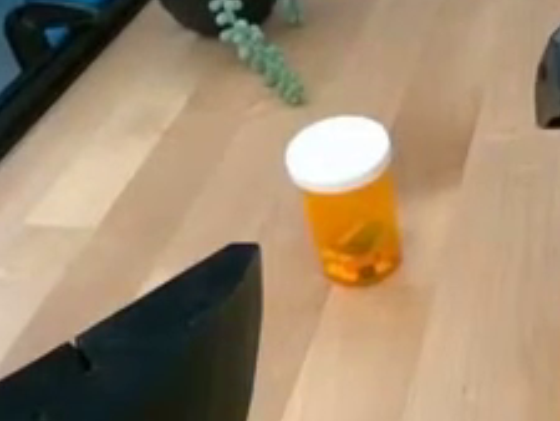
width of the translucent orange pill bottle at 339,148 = 4.0 cm
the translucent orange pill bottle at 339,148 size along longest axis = 7.7 cm
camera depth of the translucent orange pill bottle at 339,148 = 35.0 cm
